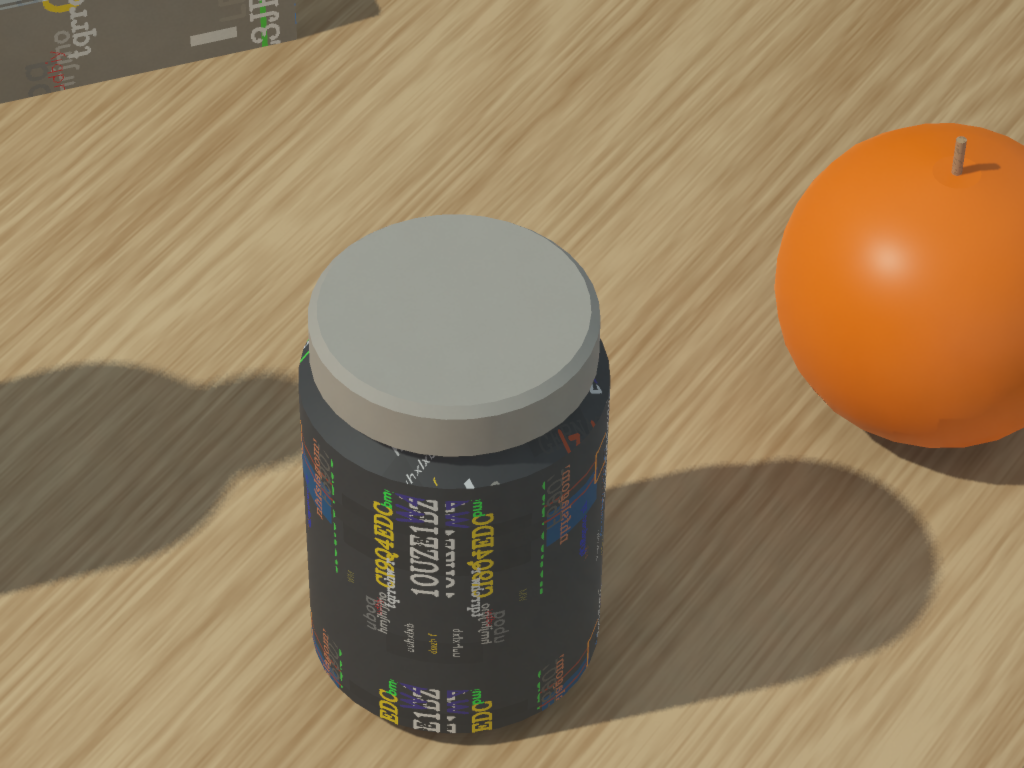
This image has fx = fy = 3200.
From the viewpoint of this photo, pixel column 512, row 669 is 712 millimetres away.
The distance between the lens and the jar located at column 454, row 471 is 665 millimetres.
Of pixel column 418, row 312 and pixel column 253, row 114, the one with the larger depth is pixel column 253, row 114.
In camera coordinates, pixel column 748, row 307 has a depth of 830 millimetres.
